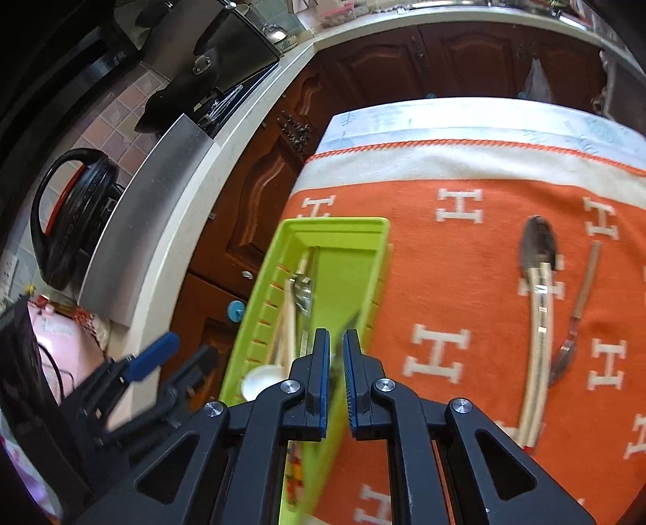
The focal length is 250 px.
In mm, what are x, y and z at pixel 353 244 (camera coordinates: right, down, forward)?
(21, -31, 252)

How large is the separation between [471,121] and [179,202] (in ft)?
1.501

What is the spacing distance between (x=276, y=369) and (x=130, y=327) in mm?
234

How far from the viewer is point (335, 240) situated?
0.838 ft

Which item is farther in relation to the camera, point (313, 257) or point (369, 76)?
point (369, 76)

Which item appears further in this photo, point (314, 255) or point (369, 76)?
point (369, 76)

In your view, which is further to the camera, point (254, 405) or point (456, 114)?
point (456, 114)

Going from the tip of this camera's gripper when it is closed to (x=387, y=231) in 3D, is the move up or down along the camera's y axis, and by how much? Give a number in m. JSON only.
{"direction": "up", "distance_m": 0.072}

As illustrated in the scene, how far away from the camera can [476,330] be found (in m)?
0.176

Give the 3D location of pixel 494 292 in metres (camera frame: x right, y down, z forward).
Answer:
(0.137, 0.015, 0.180)

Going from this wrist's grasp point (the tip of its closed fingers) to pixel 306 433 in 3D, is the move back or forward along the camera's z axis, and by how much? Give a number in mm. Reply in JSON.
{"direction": "back", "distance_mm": 62}

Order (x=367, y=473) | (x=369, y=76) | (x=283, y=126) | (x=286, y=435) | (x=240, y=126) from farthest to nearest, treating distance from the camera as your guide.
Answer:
(x=369, y=76), (x=283, y=126), (x=240, y=126), (x=367, y=473), (x=286, y=435)

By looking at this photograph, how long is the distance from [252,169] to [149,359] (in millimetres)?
388

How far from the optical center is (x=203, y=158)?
0.364 m

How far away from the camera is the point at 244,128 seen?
0.372 m

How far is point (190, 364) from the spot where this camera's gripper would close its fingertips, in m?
0.094

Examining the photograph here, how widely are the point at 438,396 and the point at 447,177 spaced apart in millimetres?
225

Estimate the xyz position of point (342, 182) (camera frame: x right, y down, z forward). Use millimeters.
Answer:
(13, -122, 311)

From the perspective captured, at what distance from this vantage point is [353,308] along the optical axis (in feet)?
0.764

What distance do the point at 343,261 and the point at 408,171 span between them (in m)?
0.137

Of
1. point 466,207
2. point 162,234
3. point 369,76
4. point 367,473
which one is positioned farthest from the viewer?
point 369,76

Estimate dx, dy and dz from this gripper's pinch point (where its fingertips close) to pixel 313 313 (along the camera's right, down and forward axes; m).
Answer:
(-0.021, 0.002, 0.122)

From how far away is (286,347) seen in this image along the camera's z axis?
0.241m

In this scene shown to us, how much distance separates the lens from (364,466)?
6.59 inches

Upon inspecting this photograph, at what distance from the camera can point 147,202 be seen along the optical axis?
0.932 feet

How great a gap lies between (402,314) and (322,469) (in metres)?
0.151

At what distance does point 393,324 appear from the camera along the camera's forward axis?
0.212 m
